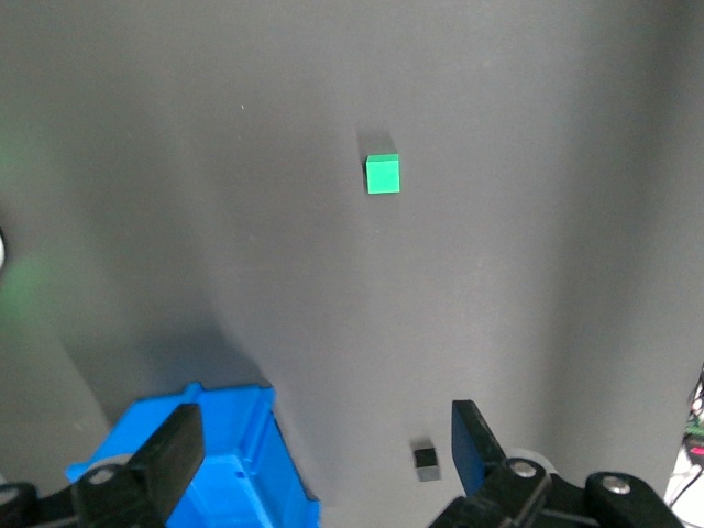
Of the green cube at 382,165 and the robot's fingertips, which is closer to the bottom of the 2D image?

The robot's fingertips.

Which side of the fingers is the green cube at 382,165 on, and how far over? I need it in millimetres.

Right by 39mm.

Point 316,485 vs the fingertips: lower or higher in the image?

Lower.

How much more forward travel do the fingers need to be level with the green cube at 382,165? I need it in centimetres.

~31.0cm.

